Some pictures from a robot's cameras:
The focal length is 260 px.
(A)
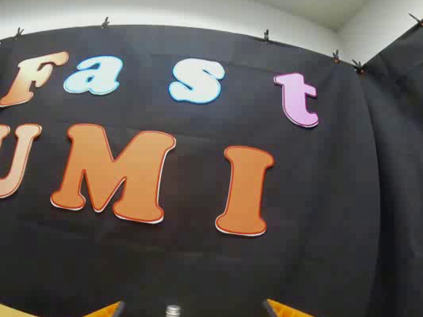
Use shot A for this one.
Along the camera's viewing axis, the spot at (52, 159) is 796 millimeters out.
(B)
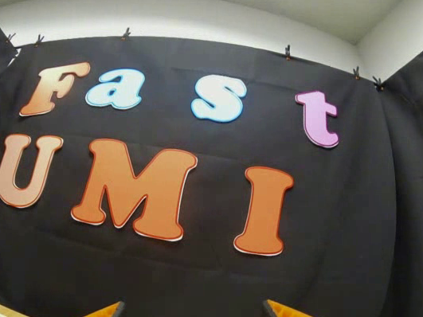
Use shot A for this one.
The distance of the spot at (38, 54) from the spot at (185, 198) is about 1129 millimeters.
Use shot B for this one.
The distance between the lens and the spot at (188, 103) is 969 millimeters.
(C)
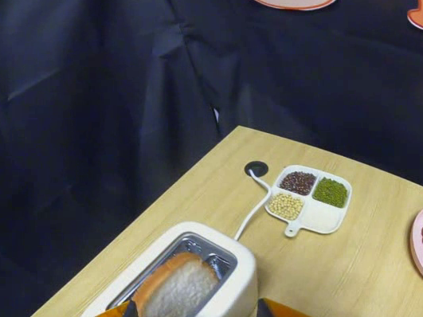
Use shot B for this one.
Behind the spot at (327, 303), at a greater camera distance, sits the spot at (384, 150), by 188 millimeters.
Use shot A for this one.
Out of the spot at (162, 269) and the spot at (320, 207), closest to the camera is the spot at (162, 269).
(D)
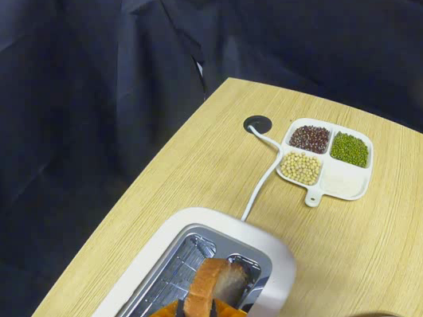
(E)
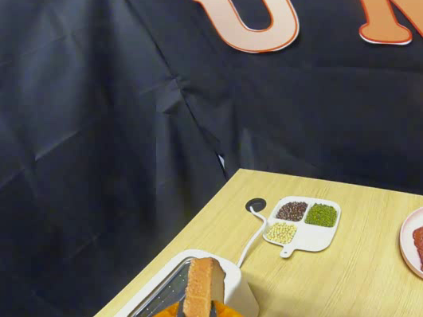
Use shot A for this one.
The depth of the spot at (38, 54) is 1013 millimeters.
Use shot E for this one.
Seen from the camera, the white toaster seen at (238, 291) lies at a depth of 299 millimeters.
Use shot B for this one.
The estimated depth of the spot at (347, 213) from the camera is 798 millimeters.
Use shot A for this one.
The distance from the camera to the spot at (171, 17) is 1504 millimeters.
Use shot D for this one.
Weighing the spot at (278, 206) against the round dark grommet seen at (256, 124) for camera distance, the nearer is the spot at (278, 206).
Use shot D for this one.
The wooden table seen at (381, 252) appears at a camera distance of 306 millimeters.
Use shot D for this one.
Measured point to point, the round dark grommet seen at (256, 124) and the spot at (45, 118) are 580 millimeters apart.
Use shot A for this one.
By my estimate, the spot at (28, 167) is 781 millimeters from the camera.
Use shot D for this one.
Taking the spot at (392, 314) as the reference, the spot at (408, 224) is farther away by 91 millimeters.
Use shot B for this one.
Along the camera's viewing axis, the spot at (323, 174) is 863 millimeters out.
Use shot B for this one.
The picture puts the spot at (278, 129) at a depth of 932 millimeters.
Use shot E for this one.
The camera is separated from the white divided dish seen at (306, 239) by 505 millimeters.
